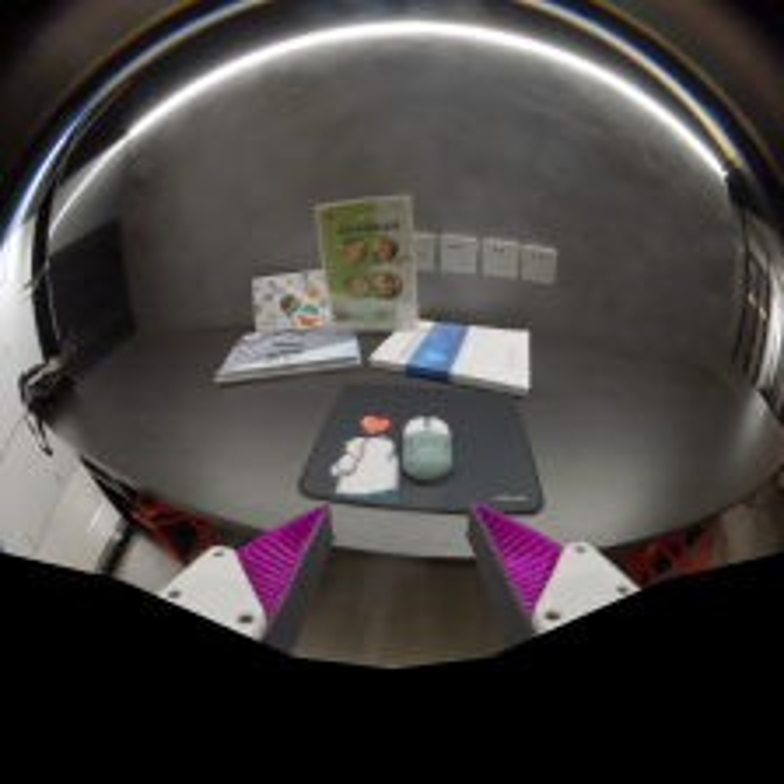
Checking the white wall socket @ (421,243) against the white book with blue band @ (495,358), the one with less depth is the white book with blue band.
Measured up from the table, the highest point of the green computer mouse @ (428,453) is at 3.1 centimeters.
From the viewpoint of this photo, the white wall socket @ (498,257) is 64.9 centimeters away.
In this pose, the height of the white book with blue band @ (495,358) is 3.7 centimeters.
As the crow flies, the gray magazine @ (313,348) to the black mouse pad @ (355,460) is 34.1 centimeters.
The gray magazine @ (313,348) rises 2.4 centimeters from the table.
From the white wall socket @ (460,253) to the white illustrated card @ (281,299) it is 45.9 centimeters.
